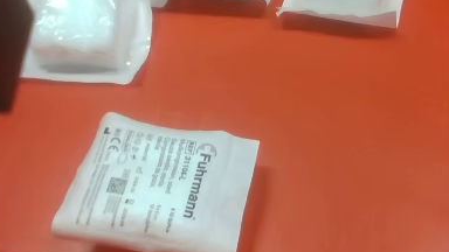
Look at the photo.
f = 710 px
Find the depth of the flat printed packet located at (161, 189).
It's 344 millimeters away.
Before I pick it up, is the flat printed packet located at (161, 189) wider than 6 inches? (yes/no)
No.
